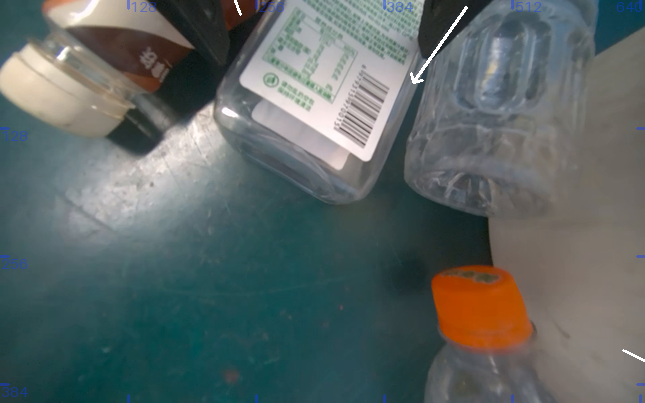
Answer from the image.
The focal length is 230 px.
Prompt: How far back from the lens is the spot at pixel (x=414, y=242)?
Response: 4.7 inches

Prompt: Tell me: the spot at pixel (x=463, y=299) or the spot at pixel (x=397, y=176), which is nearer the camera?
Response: the spot at pixel (x=463, y=299)

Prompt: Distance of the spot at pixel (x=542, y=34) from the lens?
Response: 3.1 inches

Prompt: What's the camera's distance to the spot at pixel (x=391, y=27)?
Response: 3.6 inches

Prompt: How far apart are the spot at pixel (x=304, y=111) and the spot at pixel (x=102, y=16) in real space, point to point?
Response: 3.1 inches

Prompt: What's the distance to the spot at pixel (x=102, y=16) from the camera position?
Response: 3.1 inches

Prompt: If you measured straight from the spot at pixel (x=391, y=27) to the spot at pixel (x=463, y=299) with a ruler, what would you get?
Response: 3.9 inches

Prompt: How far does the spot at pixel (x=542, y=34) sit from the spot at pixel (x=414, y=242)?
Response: 3.7 inches

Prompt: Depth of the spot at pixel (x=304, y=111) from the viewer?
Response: 3.1 inches

